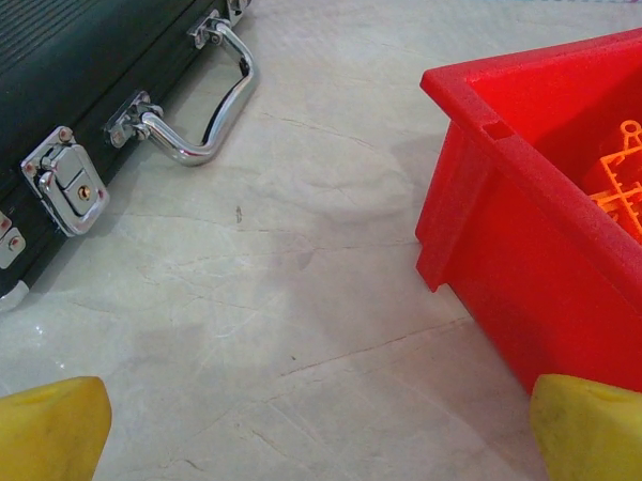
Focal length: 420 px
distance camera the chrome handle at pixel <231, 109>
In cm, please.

Maybe 24 centimetres.

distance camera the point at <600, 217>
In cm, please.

Maybe 10 centimetres.

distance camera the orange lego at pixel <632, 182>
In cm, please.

Maybe 16 centimetres.

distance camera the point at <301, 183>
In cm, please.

Maybe 22 centimetres.

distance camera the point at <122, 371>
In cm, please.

Maybe 15 centimetres.

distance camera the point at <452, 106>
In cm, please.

Maybe 13 centimetres.

